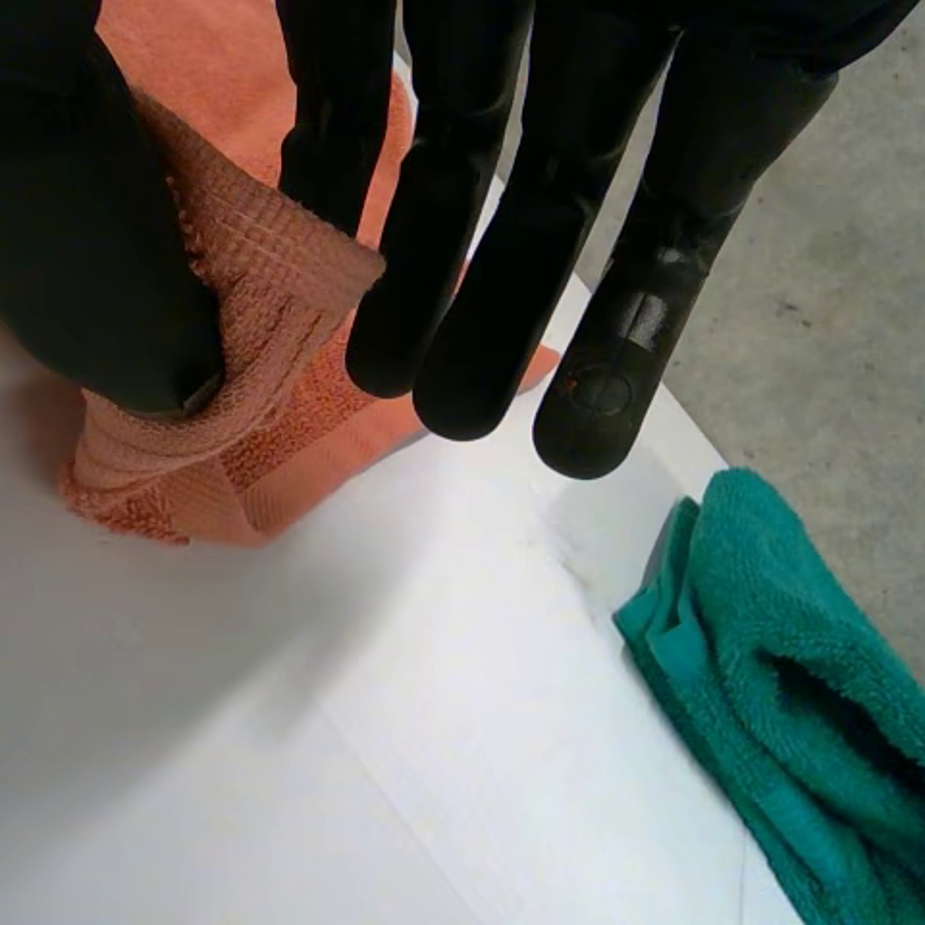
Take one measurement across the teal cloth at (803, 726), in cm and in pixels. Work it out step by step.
Physical span ≈ 7.8 cm
Endpoints: (719, 783), (900, 662)
Apparent span = √((900 − 719)² + (783 − 662)²) = 218 px
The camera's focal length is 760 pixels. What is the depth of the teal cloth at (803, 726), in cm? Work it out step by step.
Depth = focal length × physical span ÷ apparent span = 760 × 7.8 ÷ 218 = 27.2 cm
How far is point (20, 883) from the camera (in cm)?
12.0
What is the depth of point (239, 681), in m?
0.170
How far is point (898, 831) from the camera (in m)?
0.271
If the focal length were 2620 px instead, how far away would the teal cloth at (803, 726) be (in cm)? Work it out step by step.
Depth = focal length × physical span ÷ apparent span = 2620 × 7.8 ÷ 218 = 93.7 cm
